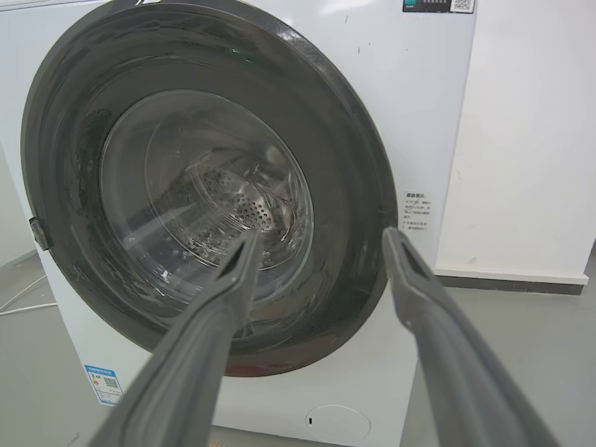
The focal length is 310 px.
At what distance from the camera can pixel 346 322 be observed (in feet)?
1.260

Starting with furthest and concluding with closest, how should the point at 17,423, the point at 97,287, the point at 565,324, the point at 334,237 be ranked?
1. the point at 565,324
2. the point at 17,423
3. the point at 97,287
4. the point at 334,237

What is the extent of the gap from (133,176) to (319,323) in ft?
1.096

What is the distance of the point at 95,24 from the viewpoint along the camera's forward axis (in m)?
0.338

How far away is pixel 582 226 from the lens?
2.778ft

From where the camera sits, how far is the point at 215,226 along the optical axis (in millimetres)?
483

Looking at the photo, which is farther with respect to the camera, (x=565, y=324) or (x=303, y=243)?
(x=565, y=324)

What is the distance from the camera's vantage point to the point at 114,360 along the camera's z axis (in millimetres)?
591

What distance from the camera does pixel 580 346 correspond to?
0.743 meters

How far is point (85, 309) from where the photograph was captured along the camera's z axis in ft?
1.793

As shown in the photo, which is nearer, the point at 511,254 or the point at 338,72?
the point at 338,72

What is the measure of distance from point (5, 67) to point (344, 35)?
436 millimetres

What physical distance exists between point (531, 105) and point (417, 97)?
677 millimetres

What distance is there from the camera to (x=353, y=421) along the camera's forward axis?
0.527 metres

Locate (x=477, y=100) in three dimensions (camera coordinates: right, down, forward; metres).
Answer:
(0.475, -0.326, 0.781)

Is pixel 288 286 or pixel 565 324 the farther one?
pixel 565 324

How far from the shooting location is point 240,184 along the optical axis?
441 mm

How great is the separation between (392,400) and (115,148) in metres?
0.558

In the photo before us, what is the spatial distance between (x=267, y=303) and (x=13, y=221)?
4.083 feet

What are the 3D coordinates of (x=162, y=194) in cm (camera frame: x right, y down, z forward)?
(-20.3, -4.5, 47.6)

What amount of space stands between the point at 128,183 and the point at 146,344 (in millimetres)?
246

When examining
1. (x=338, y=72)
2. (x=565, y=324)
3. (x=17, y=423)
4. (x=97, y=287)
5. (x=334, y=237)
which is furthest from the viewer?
(x=565, y=324)

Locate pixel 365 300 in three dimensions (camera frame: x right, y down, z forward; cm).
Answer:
(8.0, 9.1, 36.3)
